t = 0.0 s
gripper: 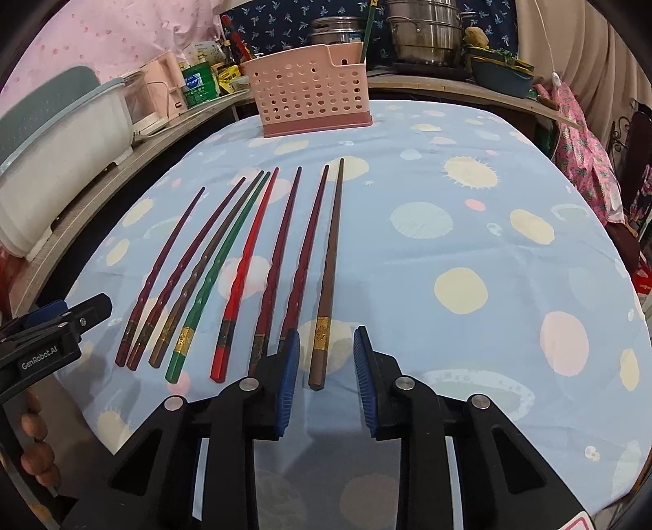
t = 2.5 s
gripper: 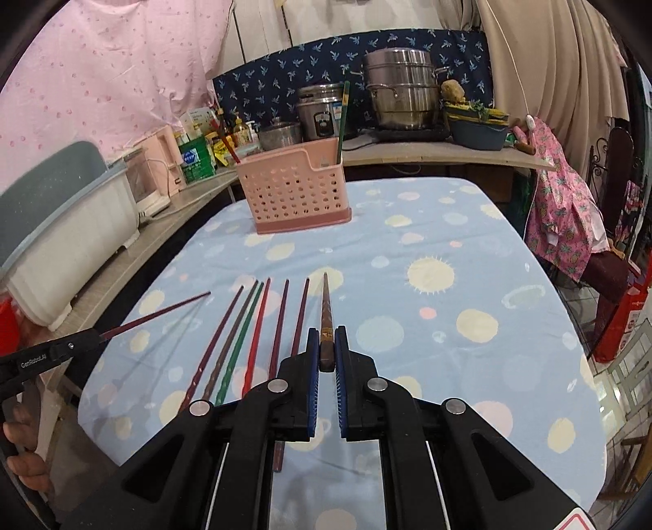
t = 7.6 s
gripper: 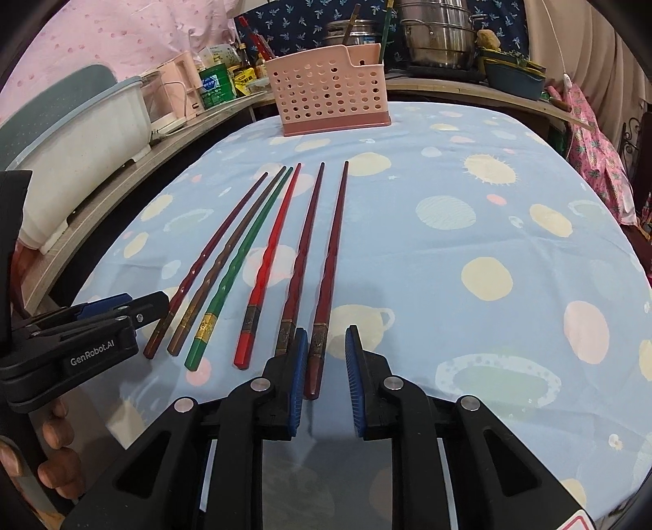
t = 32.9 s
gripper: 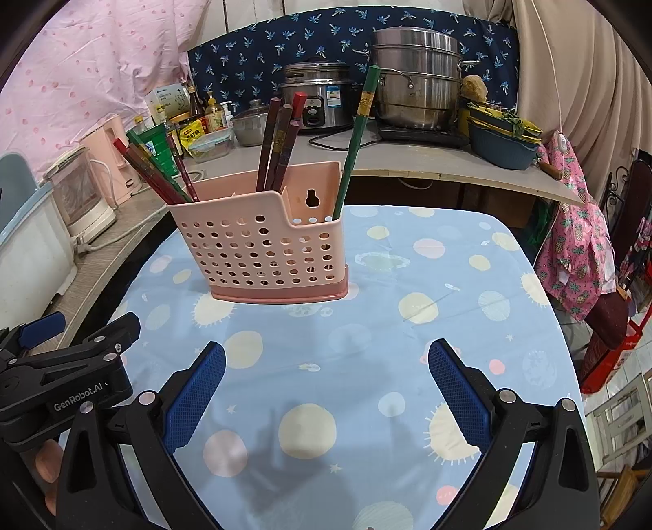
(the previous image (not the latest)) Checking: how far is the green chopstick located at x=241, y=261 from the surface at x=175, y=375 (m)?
roughly 0.097 m
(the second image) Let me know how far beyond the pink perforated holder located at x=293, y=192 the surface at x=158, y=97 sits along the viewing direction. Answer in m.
roughly 0.284 m
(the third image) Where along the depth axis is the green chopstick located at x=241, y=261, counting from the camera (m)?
roughly 0.184 m
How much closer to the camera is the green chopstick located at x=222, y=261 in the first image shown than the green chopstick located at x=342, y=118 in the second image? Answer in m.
0.141 m
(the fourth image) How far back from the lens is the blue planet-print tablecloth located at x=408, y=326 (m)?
roughly 0.257 m
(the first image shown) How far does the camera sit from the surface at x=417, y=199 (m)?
roughly 0.201 m
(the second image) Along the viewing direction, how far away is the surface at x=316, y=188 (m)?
roughly 0.406 m
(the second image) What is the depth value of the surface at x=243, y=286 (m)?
roughly 0.350 m
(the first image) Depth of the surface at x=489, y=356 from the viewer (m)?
roughly 0.109 m
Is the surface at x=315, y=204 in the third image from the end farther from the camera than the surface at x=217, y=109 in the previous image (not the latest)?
no
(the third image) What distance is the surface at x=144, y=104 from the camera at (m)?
roughly 0.337 m
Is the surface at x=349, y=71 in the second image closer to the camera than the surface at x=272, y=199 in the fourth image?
no
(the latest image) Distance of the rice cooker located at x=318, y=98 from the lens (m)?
roughly 0.641 m
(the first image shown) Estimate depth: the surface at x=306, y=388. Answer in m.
roughly 0.118 m
